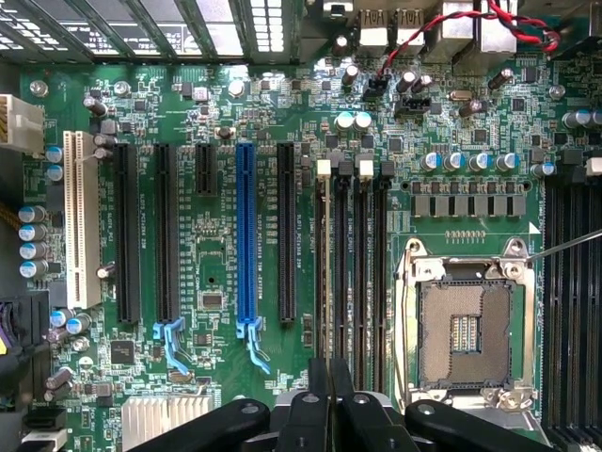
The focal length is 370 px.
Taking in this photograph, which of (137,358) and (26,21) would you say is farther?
(137,358)

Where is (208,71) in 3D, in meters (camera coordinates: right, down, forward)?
(-0.048, -0.084, 0.193)

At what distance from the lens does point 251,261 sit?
191 mm

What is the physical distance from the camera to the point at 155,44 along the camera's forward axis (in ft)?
0.575

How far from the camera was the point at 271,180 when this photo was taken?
0.643ft

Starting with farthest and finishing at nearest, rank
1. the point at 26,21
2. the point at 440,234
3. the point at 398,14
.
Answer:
the point at 440,234 > the point at 398,14 > the point at 26,21

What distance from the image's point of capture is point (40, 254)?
18.9 centimetres

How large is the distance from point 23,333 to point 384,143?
0.204 m

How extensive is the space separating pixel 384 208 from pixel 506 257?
7.3 centimetres

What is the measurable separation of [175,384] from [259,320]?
0.059 metres

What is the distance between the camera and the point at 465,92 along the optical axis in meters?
0.198

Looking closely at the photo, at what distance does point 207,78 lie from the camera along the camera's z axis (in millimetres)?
193

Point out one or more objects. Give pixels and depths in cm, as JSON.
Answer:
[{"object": "CPU socket", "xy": [466, 334], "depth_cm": 20.0}]

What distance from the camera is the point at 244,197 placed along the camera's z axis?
0.187 meters

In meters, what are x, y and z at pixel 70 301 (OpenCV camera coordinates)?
(-0.113, 0.035, 0.180)

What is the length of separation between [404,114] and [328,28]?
59 millimetres

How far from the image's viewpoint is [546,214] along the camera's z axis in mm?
201

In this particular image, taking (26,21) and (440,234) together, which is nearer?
(26,21)
